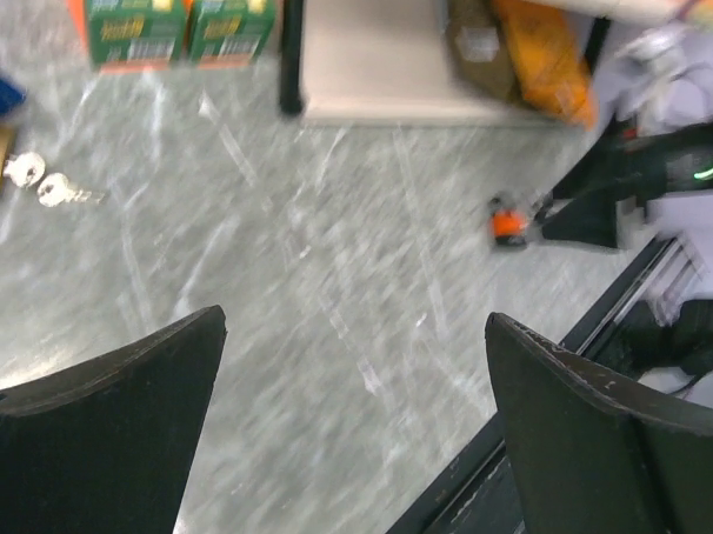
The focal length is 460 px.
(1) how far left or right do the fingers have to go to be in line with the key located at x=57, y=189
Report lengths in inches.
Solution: left 9.3
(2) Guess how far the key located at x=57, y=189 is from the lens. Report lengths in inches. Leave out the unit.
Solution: 13.7
